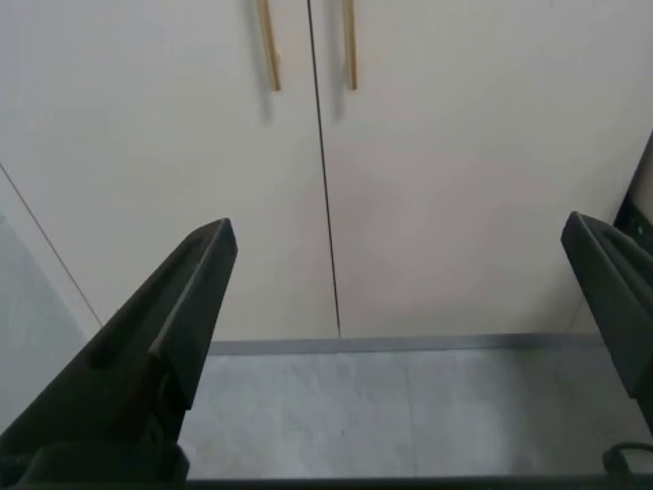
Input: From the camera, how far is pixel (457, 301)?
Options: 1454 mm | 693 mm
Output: 693 mm
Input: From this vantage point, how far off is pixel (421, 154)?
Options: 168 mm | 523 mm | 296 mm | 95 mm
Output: 523 mm
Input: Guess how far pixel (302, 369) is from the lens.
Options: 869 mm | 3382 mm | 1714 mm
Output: 869 mm
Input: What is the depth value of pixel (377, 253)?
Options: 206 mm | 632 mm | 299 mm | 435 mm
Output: 632 mm
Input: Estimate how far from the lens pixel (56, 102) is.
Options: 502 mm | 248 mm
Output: 502 mm
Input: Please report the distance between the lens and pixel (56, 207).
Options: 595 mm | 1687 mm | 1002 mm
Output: 595 mm
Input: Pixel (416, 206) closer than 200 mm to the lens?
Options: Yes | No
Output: No
